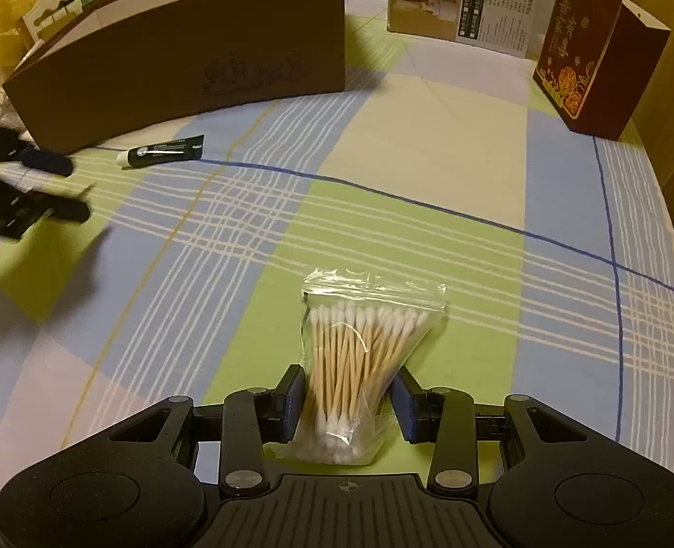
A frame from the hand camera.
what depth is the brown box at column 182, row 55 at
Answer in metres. 0.23
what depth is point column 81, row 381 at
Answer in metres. 0.17
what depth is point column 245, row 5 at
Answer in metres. 0.21
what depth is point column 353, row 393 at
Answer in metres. 0.13
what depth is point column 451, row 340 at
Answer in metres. 0.19
